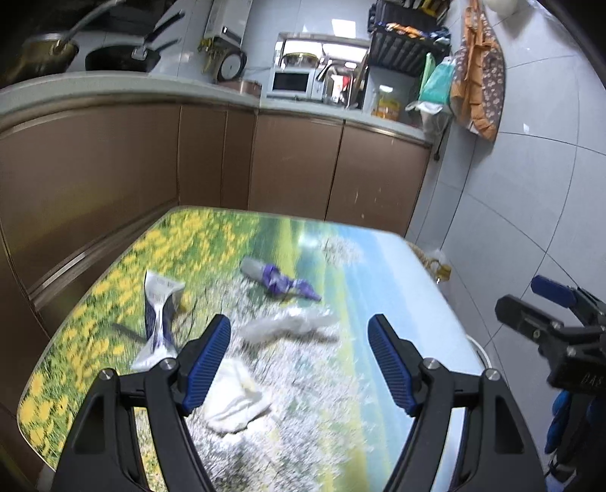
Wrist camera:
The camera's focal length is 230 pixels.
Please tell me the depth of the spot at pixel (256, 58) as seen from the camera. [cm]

127.7 cm

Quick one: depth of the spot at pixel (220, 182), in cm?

92.9 cm

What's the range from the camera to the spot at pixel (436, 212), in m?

0.919 m

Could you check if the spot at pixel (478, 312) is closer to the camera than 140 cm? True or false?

true

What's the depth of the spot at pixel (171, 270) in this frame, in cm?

32.3 cm

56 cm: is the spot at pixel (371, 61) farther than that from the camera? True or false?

true

